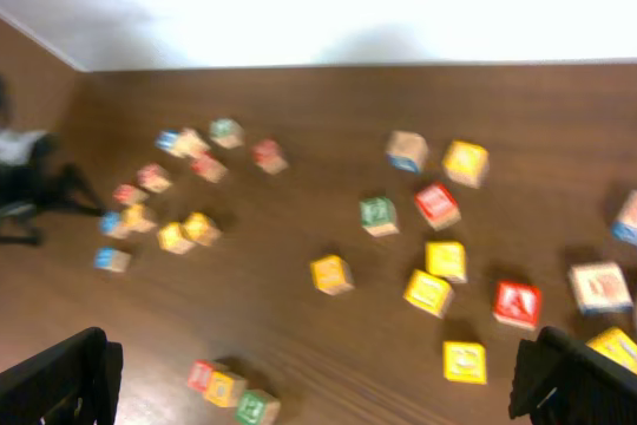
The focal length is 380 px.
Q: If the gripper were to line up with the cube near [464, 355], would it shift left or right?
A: right
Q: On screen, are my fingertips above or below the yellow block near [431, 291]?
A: below
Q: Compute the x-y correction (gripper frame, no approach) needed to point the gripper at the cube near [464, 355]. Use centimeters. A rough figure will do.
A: right: 14 centimeters, then down: 17 centimeters
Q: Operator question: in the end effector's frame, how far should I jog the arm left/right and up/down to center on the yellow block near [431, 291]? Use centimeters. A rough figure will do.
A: right: 12 centimeters, then down: 14 centimeters
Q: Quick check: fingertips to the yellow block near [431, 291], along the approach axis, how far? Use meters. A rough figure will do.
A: 0.22 meters
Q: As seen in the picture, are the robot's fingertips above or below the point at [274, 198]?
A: below
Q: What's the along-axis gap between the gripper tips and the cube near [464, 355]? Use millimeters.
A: 172 millimeters
